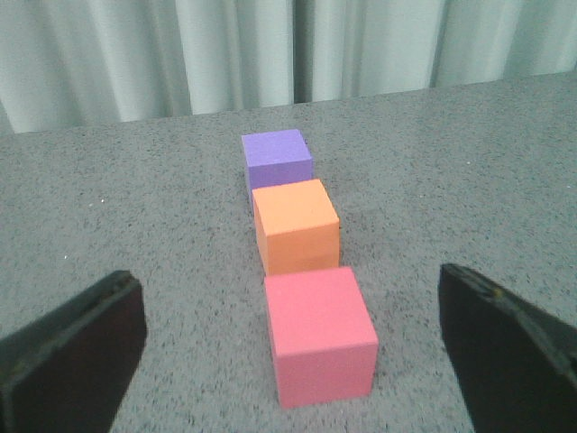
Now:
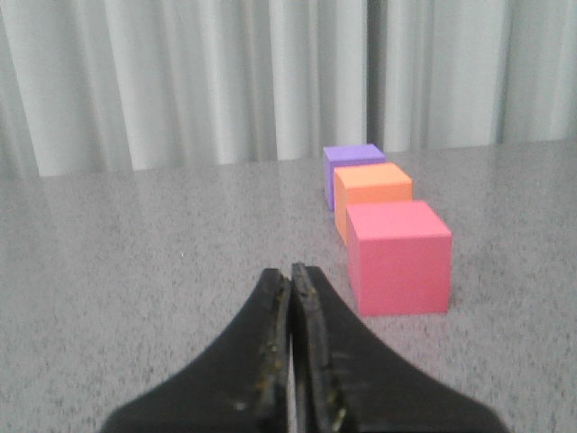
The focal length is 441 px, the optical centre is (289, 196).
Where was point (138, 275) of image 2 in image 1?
hidden
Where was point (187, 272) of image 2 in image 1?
hidden
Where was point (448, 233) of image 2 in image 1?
[375, 340]
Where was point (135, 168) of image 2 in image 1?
[16, 128]
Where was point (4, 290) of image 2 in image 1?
out of view
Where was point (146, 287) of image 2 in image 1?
hidden
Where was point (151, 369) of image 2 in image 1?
out of view
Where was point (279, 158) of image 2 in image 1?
[195, 112]
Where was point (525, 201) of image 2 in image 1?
[453, 196]
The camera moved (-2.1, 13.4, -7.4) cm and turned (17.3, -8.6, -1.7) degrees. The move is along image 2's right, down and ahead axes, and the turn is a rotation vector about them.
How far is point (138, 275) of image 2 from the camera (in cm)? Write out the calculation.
Match in image 1: hidden, so can't triangulate
Estimated depth ≈ 38.4 cm
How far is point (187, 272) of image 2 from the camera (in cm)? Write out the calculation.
Match in image 1: hidden, so can't triangulate
Estimated depth ≈ 38.2 cm
